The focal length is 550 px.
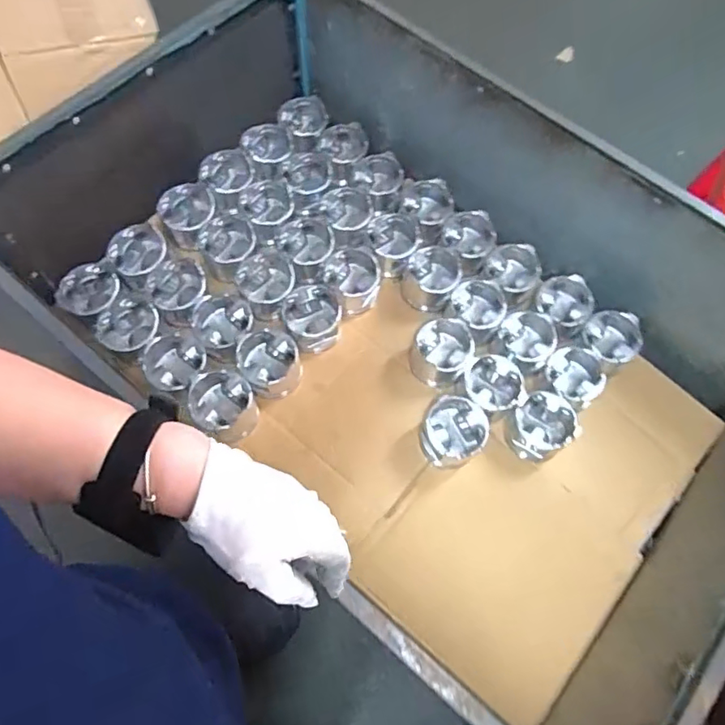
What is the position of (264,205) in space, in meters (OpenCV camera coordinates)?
(-0.192, -0.310, 1.116)

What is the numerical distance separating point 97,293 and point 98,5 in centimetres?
46.1

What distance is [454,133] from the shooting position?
1.079 metres

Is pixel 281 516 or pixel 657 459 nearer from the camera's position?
pixel 281 516

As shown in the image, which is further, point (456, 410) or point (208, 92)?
point (208, 92)

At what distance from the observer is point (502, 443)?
0.982 meters

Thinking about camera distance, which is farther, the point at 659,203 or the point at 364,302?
the point at 364,302

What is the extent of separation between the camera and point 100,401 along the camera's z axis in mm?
366

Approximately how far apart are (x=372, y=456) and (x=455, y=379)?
207mm

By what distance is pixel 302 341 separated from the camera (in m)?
0.973

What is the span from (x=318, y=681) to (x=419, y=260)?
0.976 m

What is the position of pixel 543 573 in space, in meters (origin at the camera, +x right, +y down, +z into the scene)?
(0.318, 0.371, 0.921)

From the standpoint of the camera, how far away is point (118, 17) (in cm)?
92.0

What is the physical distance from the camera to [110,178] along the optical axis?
975mm

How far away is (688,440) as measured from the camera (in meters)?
1.006

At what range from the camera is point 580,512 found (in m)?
0.945

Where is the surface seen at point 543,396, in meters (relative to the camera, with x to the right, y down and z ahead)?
(0.315, 0.060, 0.928)

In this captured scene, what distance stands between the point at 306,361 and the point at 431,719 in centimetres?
85.3

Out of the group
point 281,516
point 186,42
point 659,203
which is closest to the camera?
point 281,516

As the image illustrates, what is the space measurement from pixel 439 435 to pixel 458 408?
6.8cm

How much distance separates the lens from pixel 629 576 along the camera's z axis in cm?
89.3

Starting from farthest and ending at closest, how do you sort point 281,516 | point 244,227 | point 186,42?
1. point 244,227
2. point 186,42
3. point 281,516

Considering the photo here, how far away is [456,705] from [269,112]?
110.2cm
